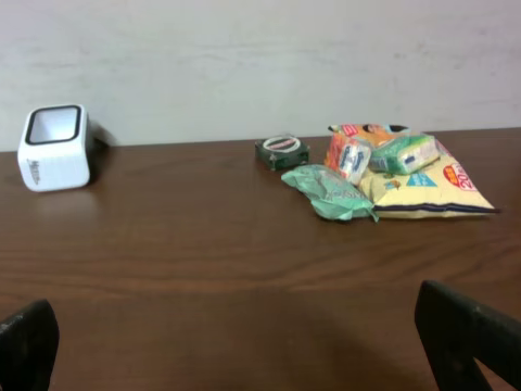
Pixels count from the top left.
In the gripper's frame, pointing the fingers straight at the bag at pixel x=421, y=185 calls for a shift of 20.9 centimeters right and 7.7 centimeters down.
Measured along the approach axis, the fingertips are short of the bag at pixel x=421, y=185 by 27.7 centimeters.
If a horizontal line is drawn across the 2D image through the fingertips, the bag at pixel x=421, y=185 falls above it.
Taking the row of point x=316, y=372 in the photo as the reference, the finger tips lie above it.
